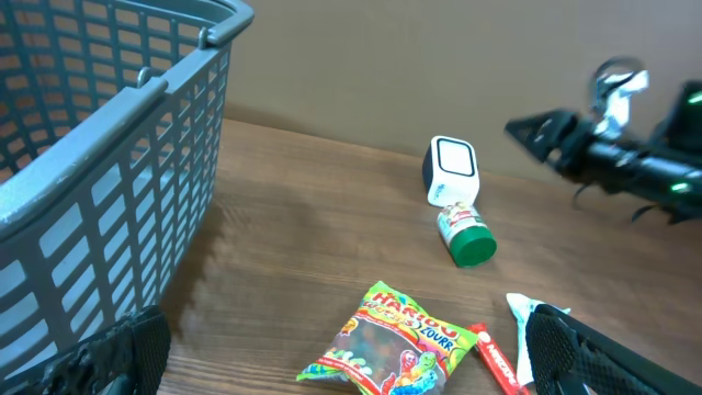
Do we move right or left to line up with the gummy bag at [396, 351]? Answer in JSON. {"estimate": "right"}
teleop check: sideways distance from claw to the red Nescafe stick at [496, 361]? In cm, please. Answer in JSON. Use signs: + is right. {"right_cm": 17.0}
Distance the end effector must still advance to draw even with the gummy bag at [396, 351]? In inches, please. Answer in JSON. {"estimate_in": 7.4}
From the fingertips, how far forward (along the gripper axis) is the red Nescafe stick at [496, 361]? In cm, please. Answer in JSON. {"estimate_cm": 21.9}
